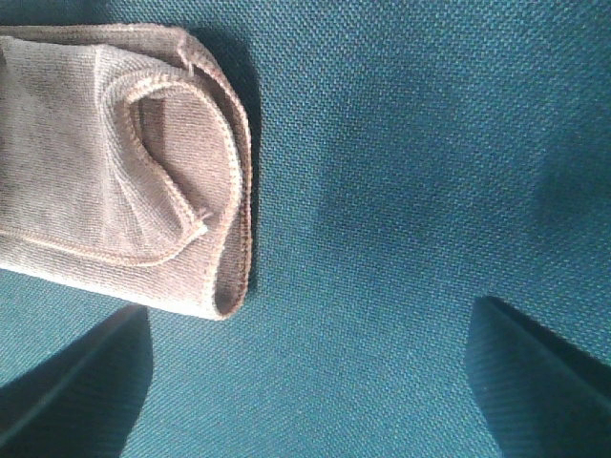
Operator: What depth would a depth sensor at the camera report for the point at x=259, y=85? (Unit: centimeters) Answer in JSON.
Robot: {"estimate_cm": 18.3}
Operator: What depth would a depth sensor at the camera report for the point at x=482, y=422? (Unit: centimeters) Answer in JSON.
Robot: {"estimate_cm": 17.8}
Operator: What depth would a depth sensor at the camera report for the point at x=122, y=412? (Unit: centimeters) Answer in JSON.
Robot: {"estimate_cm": 10.2}
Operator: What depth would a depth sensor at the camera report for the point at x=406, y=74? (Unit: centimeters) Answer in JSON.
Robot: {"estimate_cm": 16.5}
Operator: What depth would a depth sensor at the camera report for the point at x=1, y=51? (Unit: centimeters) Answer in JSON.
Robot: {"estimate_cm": 20.6}
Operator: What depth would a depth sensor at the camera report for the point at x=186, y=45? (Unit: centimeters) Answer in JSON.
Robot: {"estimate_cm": 17.1}
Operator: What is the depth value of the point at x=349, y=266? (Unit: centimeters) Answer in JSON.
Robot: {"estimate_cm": 18.4}
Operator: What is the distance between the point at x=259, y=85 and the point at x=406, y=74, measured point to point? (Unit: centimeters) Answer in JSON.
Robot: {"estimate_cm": 5.5}
